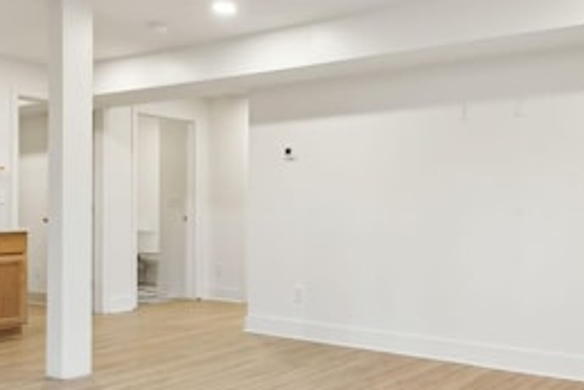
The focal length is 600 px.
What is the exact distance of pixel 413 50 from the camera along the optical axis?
4063mm

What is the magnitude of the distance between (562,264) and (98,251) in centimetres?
518

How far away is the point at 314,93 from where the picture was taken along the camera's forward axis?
5.34 metres

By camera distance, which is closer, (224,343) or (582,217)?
(582,217)

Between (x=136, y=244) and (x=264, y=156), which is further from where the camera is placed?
(x=136, y=244)

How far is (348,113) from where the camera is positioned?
5.07m

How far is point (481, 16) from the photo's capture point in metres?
3.65

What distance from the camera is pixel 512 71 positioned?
4.04 m

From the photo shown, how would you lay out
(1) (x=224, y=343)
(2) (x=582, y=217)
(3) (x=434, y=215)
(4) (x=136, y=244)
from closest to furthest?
(2) (x=582, y=217) < (3) (x=434, y=215) < (1) (x=224, y=343) < (4) (x=136, y=244)

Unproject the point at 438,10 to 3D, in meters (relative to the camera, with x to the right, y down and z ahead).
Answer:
(0.98, -1.21, 3.88)

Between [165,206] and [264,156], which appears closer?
[264,156]

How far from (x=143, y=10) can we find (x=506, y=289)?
3.24 m

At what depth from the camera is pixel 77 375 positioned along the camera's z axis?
4446 millimetres

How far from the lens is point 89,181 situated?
4.61m

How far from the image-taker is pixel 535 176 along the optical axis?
12.8 ft

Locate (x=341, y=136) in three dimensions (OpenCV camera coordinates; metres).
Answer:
(0.46, -0.48, 5.10)

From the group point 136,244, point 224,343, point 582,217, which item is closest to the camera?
point 582,217

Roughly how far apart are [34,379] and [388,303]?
2.41 metres

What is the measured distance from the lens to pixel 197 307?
7332mm

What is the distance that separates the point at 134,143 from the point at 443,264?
14.2ft

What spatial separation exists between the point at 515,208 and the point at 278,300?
2.44 meters

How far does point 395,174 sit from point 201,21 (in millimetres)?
1832

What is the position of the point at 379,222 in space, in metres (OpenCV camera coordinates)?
(0.74, 0.22, 4.84)
